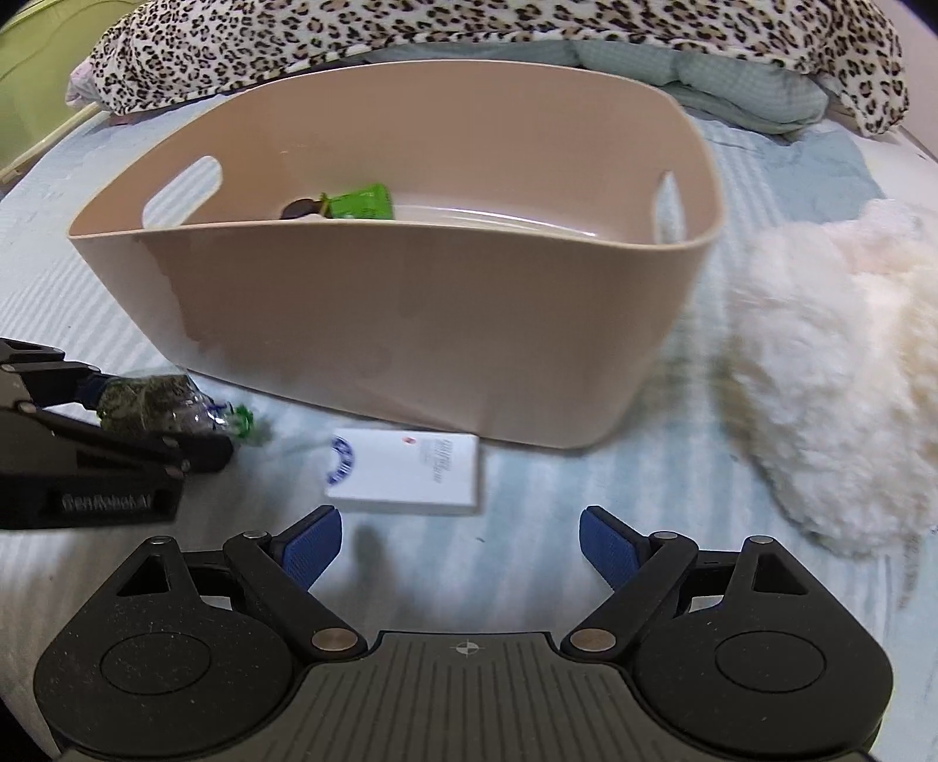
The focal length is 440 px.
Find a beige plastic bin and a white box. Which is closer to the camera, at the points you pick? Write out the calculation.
Beige plastic bin: pixel (516, 302), depth: about 11.0 cm
White box: pixel (402, 472), depth: about 17.2 cm
Depths: 11.0 < 17.2
Answer: beige plastic bin
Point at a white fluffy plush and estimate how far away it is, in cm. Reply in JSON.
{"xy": [835, 308], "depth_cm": 11.6}
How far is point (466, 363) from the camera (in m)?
0.140
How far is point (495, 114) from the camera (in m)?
0.231
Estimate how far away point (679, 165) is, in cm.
15.7
